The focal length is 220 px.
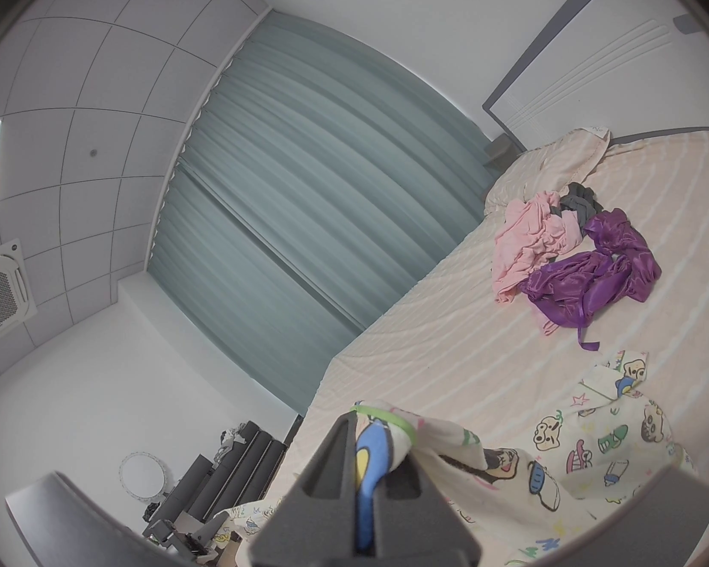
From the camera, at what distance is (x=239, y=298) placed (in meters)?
2.054

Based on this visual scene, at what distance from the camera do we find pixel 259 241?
1.814 meters

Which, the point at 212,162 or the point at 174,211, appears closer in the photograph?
the point at 212,162

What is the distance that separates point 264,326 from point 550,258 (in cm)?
221.1

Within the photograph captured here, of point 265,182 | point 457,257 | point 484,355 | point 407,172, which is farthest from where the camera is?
point 265,182

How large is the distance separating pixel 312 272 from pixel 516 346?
1.576 m

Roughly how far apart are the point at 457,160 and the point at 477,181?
8.15 inches

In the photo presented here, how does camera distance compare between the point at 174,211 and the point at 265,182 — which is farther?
the point at 174,211

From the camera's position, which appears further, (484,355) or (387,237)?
(387,237)

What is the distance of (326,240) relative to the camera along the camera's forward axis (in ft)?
5.553

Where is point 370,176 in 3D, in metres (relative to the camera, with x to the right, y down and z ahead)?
(0.108, -0.750, 1.479)

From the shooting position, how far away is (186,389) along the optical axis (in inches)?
81.05

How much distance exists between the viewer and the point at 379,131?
137.6 cm

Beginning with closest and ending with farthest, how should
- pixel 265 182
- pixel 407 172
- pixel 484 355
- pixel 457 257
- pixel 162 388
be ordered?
pixel 484 355
pixel 457 257
pixel 407 172
pixel 265 182
pixel 162 388

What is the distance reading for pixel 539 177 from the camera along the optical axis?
605 mm

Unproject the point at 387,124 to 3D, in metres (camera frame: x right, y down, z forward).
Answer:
(0.224, -1.108, 1.353)

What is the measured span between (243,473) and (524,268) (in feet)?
8.731

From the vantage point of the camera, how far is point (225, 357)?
2.377 m

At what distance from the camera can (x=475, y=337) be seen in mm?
540

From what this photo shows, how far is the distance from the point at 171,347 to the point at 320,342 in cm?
177.3

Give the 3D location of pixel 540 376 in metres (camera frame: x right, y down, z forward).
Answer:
(0.332, 0.159, 0.299)

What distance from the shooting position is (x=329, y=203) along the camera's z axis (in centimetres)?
159.8

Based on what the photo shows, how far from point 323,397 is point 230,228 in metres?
1.638
